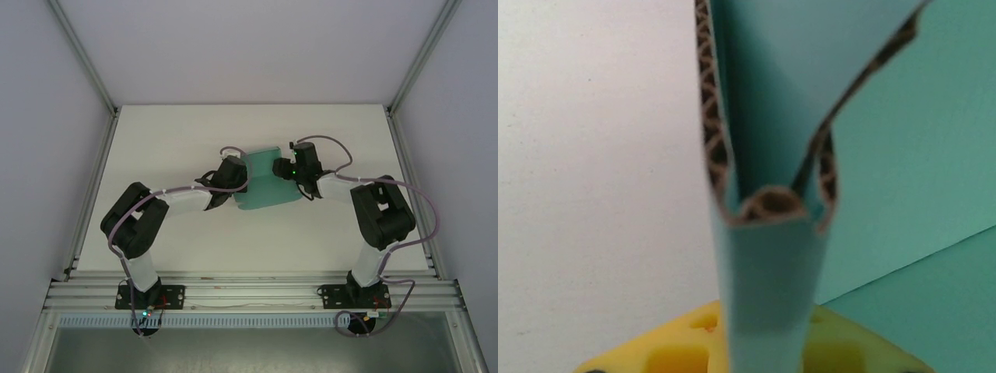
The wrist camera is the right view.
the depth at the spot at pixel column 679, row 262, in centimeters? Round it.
15 cm
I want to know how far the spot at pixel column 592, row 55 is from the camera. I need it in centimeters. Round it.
17 cm
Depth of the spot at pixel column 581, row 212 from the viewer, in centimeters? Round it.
15 cm
